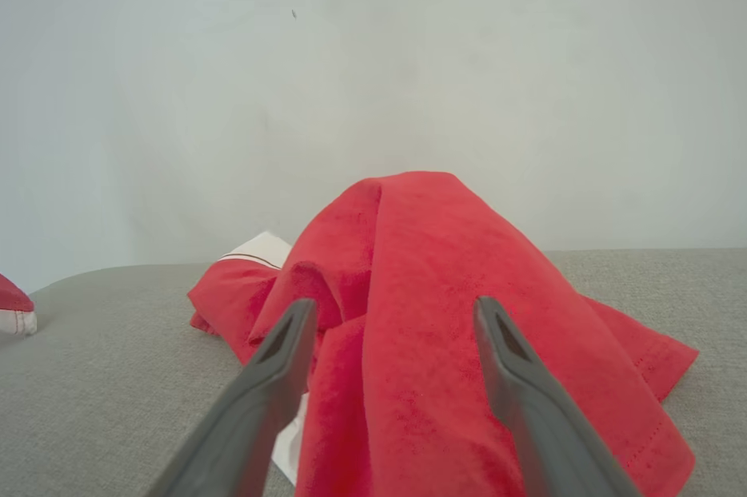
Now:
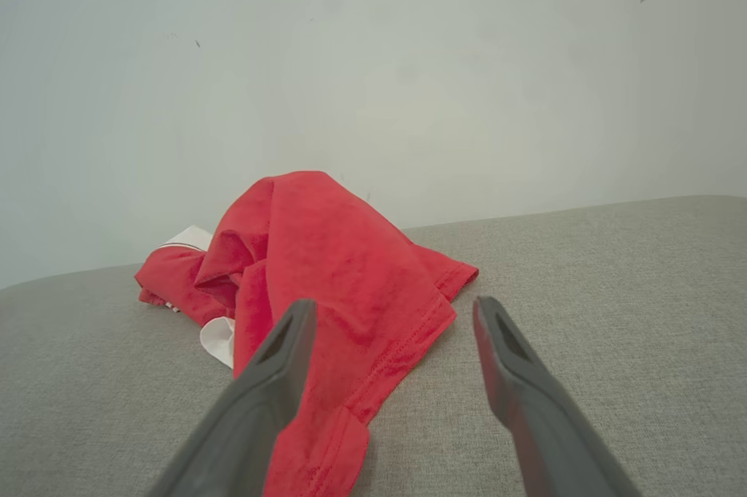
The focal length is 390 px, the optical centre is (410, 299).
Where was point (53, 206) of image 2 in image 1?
[135, 193]
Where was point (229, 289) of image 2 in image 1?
hidden
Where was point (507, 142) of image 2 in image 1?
[672, 146]
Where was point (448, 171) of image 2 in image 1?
[583, 179]
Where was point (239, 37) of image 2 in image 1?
[342, 6]
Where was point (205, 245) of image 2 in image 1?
[280, 262]
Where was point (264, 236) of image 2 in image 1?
[361, 272]
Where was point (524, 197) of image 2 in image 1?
[683, 220]
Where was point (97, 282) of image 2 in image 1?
[158, 286]
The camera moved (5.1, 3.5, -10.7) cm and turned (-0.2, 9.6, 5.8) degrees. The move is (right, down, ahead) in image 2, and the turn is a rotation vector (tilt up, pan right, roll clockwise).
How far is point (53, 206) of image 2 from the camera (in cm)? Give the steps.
Match in image 1: (135, 193)
Lens distortion: too large to triangulate
Depth by eye ≈ 66.1 cm
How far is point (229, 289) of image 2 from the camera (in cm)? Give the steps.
Match in image 1: hidden, so can't triangulate
Depth by eye ≈ 26.9 cm
